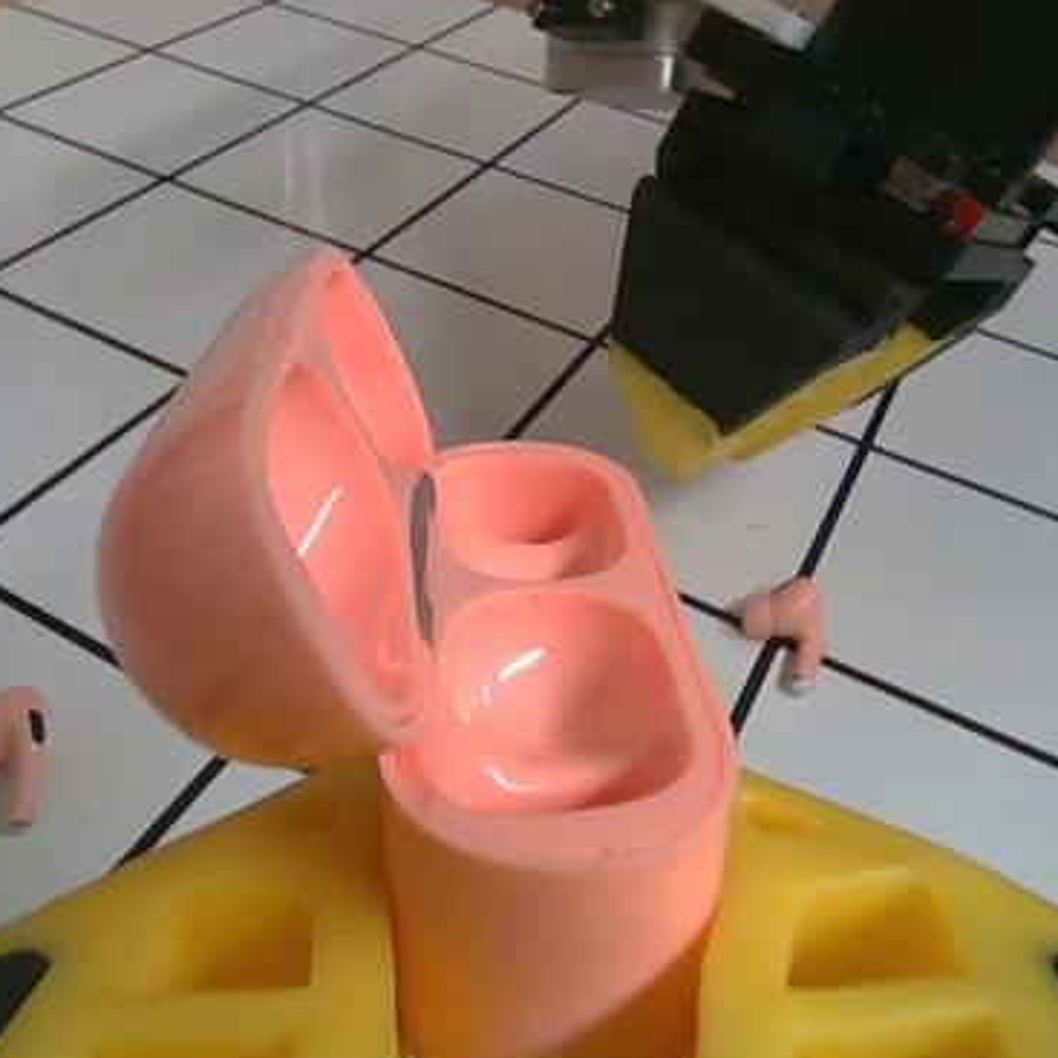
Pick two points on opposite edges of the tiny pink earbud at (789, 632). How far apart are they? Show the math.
Actual span ≈ 2.7 cm
Opposite edges: (772, 591), (811, 684)
Apparent span = √((811 - 772)² + (684 - 591)²) = 101 px
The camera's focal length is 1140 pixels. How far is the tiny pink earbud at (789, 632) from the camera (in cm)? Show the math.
Distance = focal length · actual span / apparent span = 1140 · 2.7 / 101 = 30.5 cm
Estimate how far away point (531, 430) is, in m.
0.370
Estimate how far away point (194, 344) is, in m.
0.389
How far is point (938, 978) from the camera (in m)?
0.061
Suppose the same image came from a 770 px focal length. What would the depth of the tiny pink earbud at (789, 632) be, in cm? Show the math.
Distance = focal length · actual span / apparent span = 770 · 2.7 / 101 = 20.6 cm
